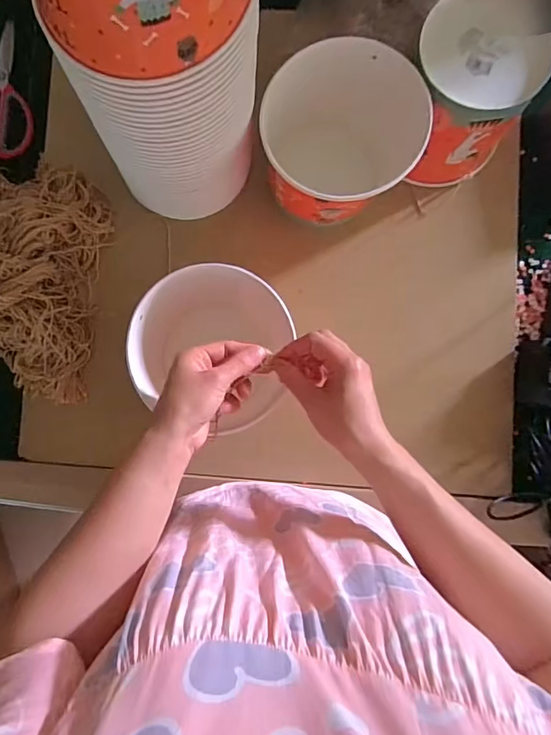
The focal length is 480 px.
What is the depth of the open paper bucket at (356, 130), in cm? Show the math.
Endpoints: (343, 36), (343, 221)
Real size ≈ 20.7 cm
Size in pixels = 221 - 36 = 185 px
Depth = focal length × real size / size in pixels = 480 × 20.7 / 185 = 53.7 cm
